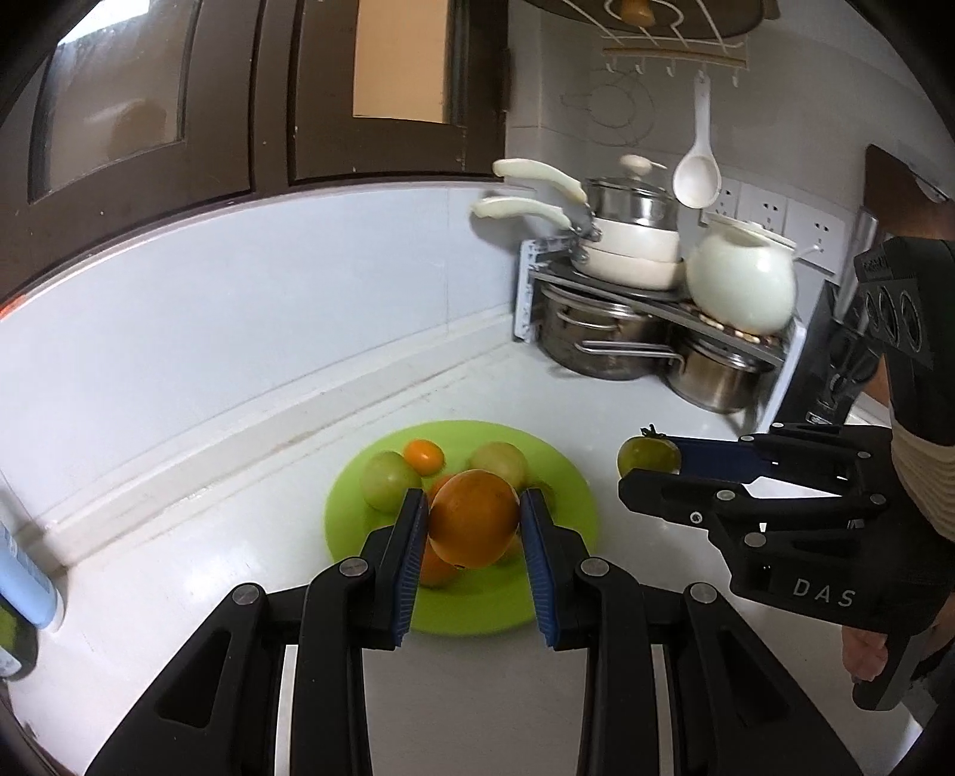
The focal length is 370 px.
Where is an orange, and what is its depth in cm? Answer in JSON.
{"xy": [476, 513], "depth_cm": 11.4}
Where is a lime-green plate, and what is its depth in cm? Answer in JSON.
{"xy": [485, 599], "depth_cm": 22.5}
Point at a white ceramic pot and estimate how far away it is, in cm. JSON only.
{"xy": [741, 276], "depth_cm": 31.0}
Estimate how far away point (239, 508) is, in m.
0.287
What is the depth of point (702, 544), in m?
0.266
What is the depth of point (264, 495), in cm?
30.5
